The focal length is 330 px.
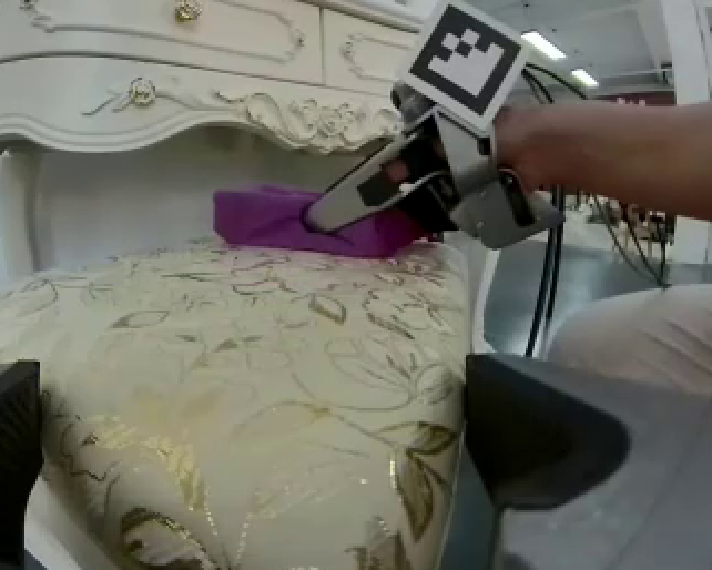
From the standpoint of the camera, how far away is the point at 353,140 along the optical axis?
45.4cm

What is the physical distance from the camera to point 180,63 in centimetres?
26.4

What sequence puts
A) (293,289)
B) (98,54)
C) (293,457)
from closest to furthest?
(293,457) < (293,289) < (98,54)

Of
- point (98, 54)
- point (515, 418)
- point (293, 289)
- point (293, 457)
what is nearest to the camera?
point (293, 457)

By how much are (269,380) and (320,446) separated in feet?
0.09

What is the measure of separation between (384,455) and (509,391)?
47 millimetres

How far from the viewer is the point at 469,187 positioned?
210mm

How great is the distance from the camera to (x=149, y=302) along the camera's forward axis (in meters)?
0.13

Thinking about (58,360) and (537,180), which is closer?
(58,360)

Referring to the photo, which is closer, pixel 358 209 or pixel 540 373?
pixel 540 373

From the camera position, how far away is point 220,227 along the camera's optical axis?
0.24 metres

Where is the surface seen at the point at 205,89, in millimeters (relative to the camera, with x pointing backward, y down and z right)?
(-293, -209, -156)

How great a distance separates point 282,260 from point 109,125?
0.22 metres

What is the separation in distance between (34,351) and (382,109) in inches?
20.21

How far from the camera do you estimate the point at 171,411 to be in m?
0.08

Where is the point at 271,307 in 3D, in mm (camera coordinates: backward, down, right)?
(-147, 11, -37)

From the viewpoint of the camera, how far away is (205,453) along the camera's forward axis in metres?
0.07

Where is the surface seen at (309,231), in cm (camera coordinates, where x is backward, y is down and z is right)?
(-25.5, -4.0, -3.5)

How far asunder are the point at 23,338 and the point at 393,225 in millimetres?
245

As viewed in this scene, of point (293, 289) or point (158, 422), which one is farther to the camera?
point (293, 289)

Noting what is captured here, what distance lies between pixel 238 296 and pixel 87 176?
67.7cm

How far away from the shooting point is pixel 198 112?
0.30m

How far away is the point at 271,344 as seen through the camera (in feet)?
0.38
